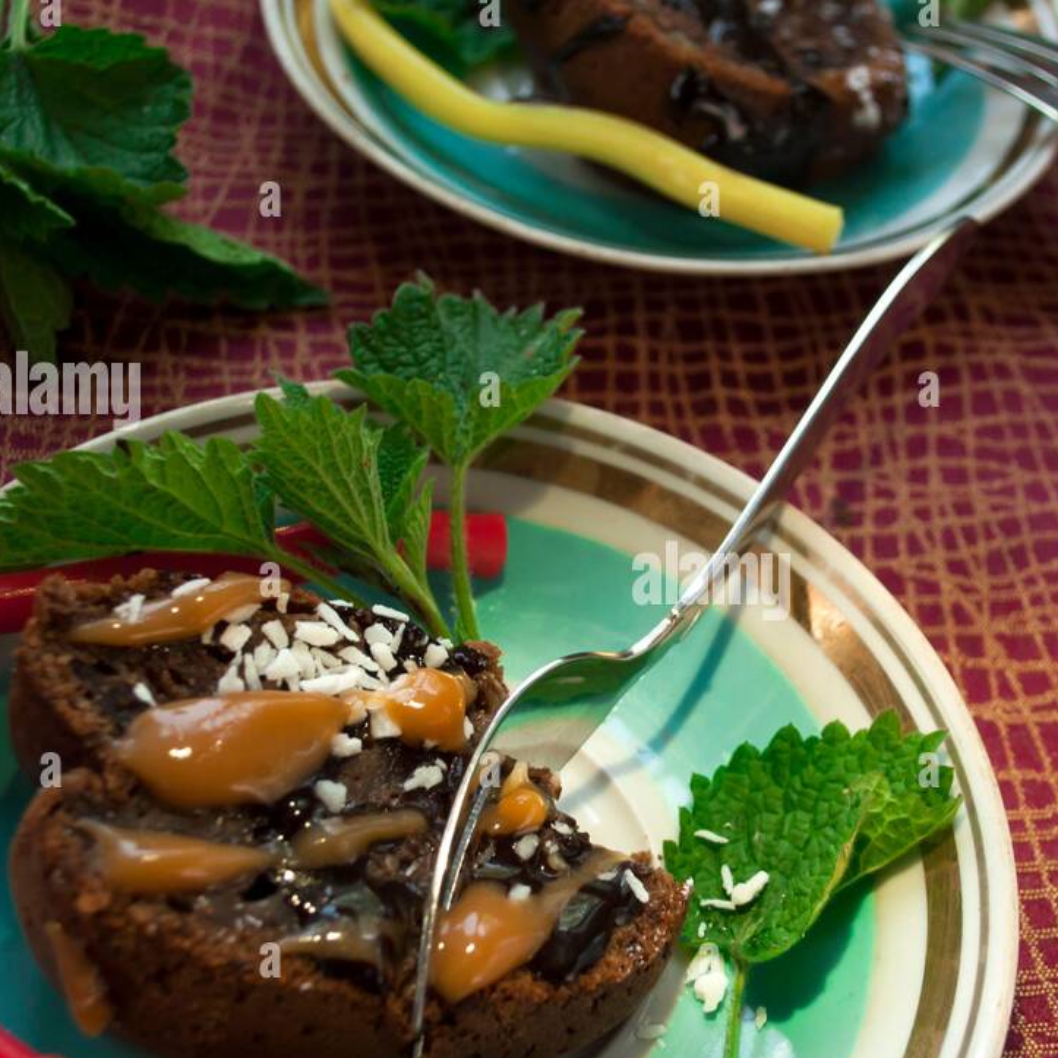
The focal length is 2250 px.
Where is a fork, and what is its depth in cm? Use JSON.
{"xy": [613, 673], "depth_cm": 33.6}
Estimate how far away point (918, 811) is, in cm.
32.0
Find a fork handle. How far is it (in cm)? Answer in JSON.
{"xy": [823, 417], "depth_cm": 37.1}
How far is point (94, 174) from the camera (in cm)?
36.2
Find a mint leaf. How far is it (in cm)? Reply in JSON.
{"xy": [458, 384], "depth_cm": 35.6}
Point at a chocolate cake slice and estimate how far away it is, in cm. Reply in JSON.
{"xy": [303, 845], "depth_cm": 29.7}
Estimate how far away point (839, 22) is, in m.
0.43
